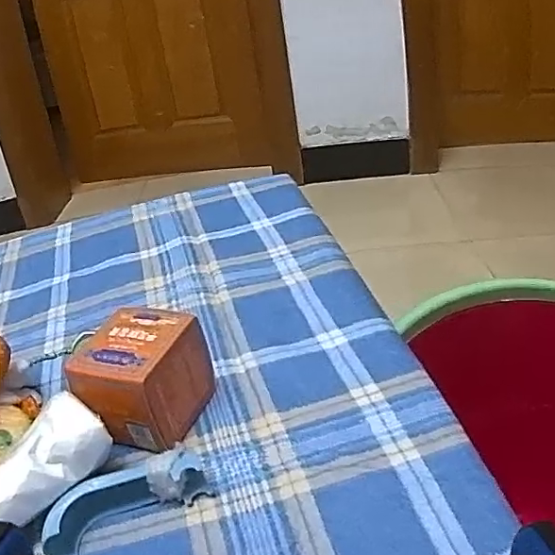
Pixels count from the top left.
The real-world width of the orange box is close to 0.059 metres.
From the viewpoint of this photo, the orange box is 0.228 metres away.
